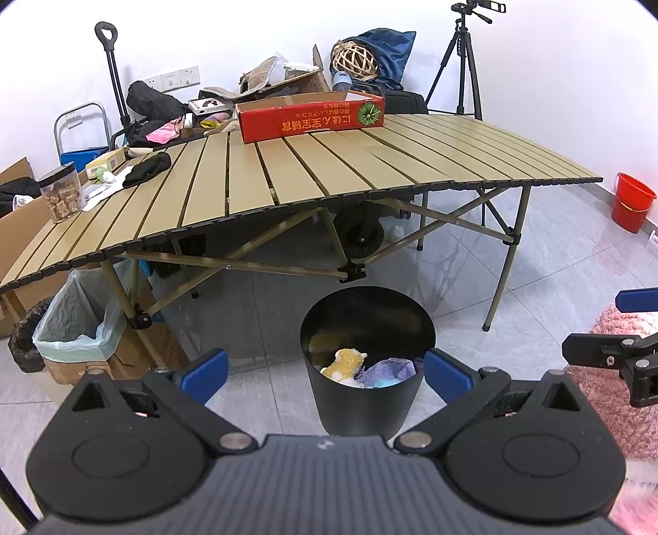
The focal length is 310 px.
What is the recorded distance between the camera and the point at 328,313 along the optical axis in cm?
56.5

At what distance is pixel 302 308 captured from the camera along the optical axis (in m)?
0.91

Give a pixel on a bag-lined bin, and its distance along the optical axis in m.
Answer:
(78,325), 0.519 m

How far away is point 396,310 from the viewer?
56.0 centimetres

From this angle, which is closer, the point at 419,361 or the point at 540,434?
the point at 540,434

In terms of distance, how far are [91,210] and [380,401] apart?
1.902 ft

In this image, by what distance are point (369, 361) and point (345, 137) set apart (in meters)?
0.48

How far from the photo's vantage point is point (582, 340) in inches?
4.99

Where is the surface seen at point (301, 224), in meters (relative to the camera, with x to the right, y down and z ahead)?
(-0.111, -0.220, 1.302)

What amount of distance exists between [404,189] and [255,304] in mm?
686

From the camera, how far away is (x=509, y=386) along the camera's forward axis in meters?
0.08

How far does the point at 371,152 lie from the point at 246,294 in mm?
650

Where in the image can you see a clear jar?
(62, 198)

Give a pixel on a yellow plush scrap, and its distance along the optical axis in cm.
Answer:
(344, 362), 61.5 cm

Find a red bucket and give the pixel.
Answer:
(633,202)

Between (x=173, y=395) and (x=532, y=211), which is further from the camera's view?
(x=532, y=211)

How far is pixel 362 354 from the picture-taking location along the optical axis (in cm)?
63.0

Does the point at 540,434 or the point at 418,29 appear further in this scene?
the point at 418,29

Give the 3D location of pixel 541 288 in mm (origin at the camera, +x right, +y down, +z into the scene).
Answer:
(763, 47, 898)

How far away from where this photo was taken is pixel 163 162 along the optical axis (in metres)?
0.52

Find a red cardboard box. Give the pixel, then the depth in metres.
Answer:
[311, 115], 0.600 metres

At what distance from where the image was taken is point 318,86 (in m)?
0.88

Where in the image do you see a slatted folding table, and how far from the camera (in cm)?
(329, 173), 41.5 cm
